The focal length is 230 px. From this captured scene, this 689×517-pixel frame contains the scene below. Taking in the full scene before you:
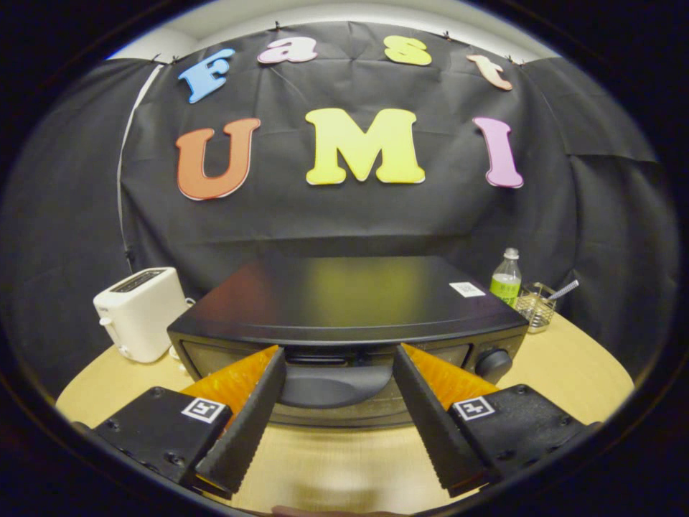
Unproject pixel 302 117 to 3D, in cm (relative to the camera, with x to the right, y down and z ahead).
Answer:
(-12.9, -51.4, 60.9)

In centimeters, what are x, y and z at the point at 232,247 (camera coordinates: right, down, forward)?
(-32.8, -4.0, 63.4)

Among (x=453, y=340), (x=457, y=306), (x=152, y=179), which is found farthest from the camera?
(x=152, y=179)

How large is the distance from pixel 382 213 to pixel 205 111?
2.583ft

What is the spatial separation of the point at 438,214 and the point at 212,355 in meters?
0.643

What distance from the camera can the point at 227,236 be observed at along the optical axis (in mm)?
631

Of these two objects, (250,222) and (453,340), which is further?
(250,222)

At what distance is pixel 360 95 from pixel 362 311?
79.4cm

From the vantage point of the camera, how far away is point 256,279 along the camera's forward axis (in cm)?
26.3

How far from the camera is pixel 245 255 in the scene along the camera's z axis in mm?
637

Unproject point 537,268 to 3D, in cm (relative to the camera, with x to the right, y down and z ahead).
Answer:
(71.5, 3.3, 65.1)

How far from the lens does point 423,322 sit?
0.165m

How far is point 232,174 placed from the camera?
615mm

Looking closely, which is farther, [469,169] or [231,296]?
[469,169]

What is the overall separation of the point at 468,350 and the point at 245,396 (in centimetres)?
15.9

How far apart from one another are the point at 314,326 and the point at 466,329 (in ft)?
0.376

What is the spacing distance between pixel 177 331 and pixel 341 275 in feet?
0.611

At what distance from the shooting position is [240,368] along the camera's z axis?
0.345 feet

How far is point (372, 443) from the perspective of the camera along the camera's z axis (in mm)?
194

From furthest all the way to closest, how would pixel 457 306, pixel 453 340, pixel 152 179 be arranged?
pixel 152 179 > pixel 457 306 > pixel 453 340

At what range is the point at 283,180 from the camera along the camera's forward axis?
621mm

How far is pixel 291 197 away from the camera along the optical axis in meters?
0.625

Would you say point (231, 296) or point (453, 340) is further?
point (231, 296)
